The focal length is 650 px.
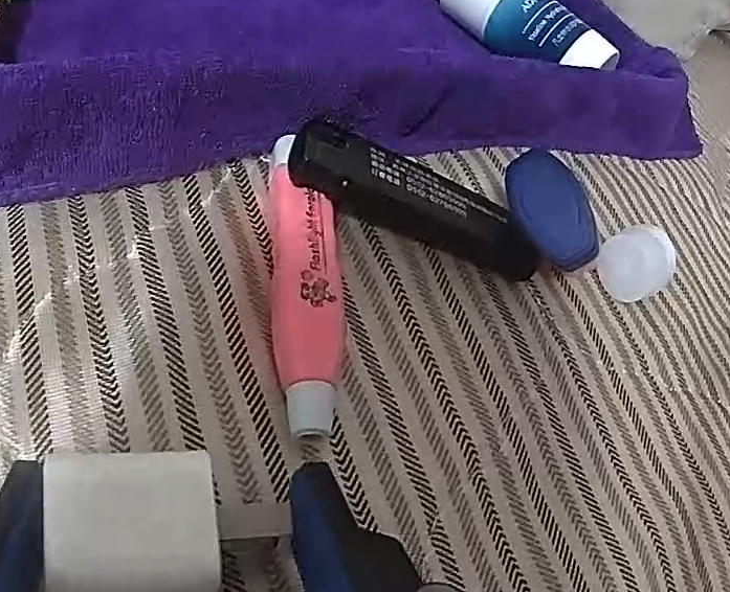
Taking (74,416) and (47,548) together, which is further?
(74,416)

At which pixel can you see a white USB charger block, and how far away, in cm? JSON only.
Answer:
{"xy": [129, 530], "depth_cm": 9.1}

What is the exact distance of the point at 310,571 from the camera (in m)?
0.10

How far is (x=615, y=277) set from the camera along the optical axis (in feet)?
0.66

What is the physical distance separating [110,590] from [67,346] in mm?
62

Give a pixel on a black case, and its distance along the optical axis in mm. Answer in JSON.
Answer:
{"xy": [422, 201], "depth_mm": 173}

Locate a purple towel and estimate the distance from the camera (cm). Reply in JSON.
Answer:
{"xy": [181, 91], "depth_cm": 14.5}

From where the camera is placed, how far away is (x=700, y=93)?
14.51 inches

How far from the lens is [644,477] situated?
170mm

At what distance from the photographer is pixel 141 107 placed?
0.466 feet

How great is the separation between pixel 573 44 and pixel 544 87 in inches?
1.93

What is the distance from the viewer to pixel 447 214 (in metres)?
0.18

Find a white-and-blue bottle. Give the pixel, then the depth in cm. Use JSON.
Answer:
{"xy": [522, 7], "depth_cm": 24.1}

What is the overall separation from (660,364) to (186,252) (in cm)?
15.4

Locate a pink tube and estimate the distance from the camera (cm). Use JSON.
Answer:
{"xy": [307, 279], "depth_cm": 15.1}

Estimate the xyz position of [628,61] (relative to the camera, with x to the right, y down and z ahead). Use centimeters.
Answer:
(12.7, -10.3, 26.4)

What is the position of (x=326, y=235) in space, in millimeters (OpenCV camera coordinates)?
(-10, -15, 161)

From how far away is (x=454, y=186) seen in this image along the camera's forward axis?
0.18m

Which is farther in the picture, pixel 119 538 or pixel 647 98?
pixel 647 98

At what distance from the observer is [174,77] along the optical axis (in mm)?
141

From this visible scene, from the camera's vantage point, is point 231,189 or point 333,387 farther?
point 231,189

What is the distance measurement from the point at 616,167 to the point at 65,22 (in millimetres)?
222
